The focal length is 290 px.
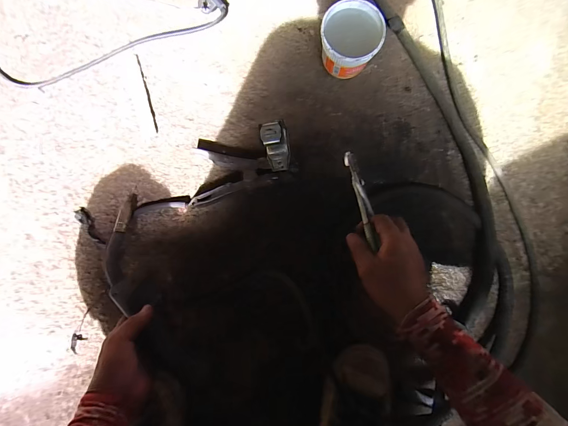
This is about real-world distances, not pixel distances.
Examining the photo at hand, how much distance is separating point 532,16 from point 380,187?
0.420m

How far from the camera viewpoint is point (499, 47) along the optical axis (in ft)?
1.677

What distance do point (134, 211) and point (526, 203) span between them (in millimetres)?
667

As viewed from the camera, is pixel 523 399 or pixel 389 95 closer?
pixel 523 399

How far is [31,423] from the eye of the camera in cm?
49.3

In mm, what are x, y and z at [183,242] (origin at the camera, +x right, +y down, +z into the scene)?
(-166, 48, 493)

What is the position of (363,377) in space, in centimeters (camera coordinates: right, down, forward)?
(12.3, 25.4, 44.5)

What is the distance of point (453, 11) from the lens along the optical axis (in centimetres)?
51.4

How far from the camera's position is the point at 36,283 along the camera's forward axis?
1.619 feet

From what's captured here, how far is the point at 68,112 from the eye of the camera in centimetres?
50.8

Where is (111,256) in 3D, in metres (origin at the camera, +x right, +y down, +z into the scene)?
(-0.254, 0.065, 0.442)

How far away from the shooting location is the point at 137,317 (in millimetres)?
383

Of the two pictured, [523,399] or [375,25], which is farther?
[375,25]

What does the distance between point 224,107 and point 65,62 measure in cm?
27.9

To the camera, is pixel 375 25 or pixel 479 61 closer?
pixel 375 25

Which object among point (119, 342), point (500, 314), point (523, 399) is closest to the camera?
point (523, 399)

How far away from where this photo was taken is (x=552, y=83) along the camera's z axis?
50.3 cm

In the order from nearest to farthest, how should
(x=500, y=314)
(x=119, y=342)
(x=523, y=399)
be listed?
(x=523, y=399) < (x=119, y=342) < (x=500, y=314)

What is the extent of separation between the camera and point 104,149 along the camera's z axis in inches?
19.96

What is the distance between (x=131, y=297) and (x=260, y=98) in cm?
37.5

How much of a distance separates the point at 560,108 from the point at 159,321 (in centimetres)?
74.9

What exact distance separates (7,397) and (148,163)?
0.442 metres

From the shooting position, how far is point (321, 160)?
0.511 m
